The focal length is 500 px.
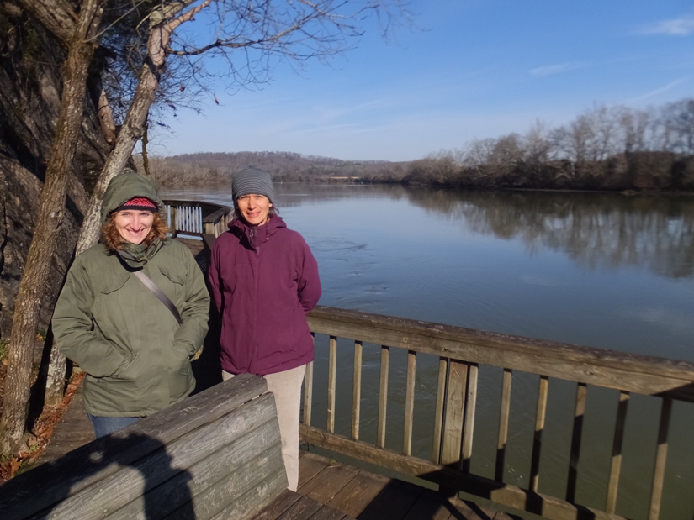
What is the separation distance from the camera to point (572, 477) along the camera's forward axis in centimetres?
246

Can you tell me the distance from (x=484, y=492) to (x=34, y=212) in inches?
220

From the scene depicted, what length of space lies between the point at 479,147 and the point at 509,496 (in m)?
78.1

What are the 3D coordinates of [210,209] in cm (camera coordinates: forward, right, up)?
(1170, -320, 119)

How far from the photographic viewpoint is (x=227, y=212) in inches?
382

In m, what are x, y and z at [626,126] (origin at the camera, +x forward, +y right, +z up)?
(58.09, 32.62, 15.62)

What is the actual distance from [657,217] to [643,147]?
32.0 meters

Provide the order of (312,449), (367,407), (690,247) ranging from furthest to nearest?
1. (690,247)
2. (367,407)
3. (312,449)

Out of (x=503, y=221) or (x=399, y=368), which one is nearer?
(x=399, y=368)

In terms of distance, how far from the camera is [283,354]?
240 centimetres

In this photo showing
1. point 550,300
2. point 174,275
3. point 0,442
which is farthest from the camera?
point 550,300

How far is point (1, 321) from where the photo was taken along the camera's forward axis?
5129 millimetres

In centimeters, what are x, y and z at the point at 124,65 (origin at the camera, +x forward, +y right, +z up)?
(809, -363, 318)

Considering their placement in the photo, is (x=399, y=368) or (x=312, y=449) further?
(x=399, y=368)

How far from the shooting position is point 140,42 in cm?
427

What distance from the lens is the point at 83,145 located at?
28.7 feet

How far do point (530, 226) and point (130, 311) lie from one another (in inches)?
988

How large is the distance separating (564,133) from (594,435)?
212 feet

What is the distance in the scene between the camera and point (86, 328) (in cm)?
206

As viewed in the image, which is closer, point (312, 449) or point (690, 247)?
point (312, 449)

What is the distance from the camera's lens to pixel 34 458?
143 inches

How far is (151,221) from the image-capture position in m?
2.18

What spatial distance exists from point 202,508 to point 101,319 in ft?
2.88
